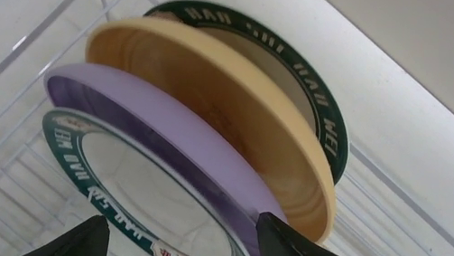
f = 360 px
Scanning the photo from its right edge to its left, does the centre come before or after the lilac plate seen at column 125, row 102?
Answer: before
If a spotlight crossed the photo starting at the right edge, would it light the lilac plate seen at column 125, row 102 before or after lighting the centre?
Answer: after
